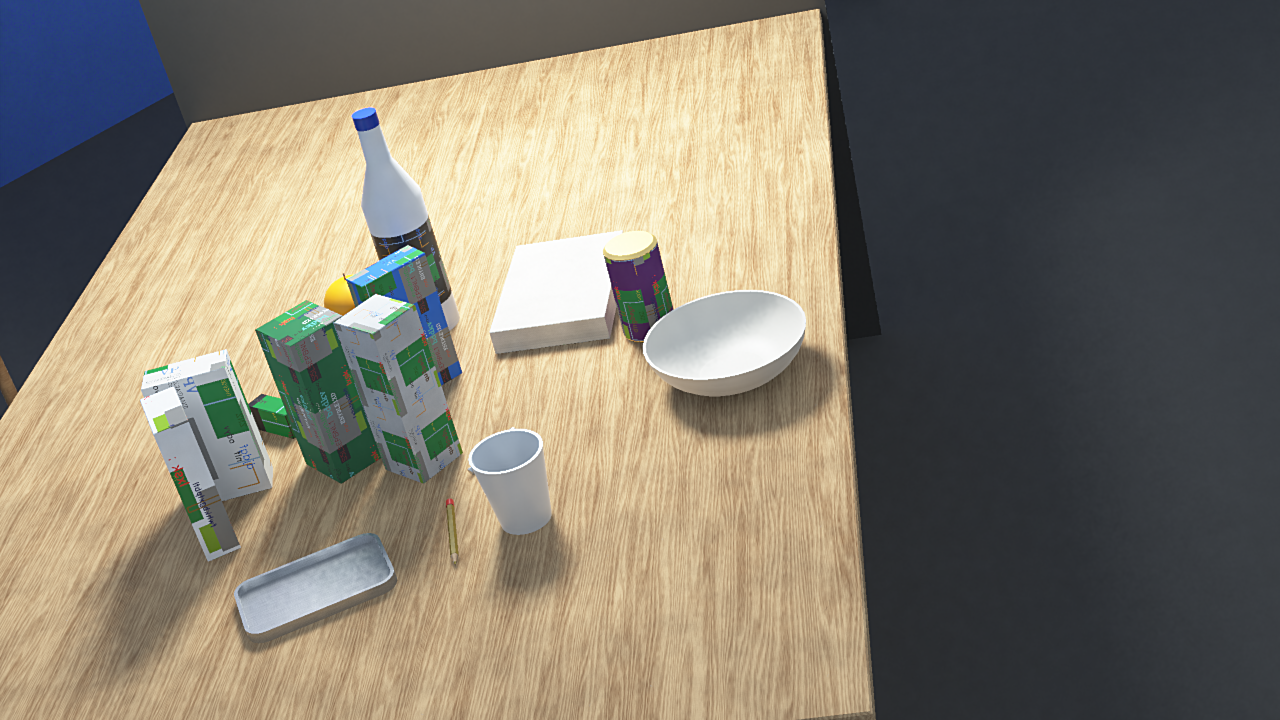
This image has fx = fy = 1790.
### Work out how far the box at pixel (555,295) is from the camera's viewpoint. In m, please.
Depth: 2.23 meters.

### At what distance from the camera does the bowl at pixel (726,342) appear (m)?
I'd estimate 2.09 meters.

### Depth of the surface at (641,221) from the viewer (m)?
Looks like 2.42 meters.

### Please identify which of the surface at (1050,499) and the surface at (218,445) is nearest the camera.
the surface at (218,445)

### Does the surface at (283,624) appear closer to the camera than the surface at (754,313) in this picture?
yes

### When you look at this picture and think about how far things are from the camera, which would you say is nearer, the surface at (622,559) or the surface at (633,287)?
It looks like the surface at (622,559) is nearer.

### Work out how far the box at pixel (555,295) is from the bowl at pixel (726,342). In m, please.
Close to 0.26 meters.

